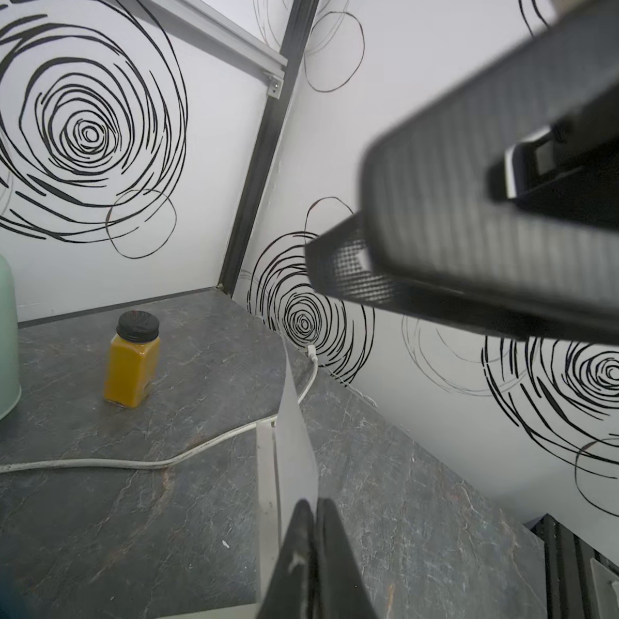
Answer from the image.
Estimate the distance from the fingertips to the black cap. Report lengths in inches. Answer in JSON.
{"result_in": 14}
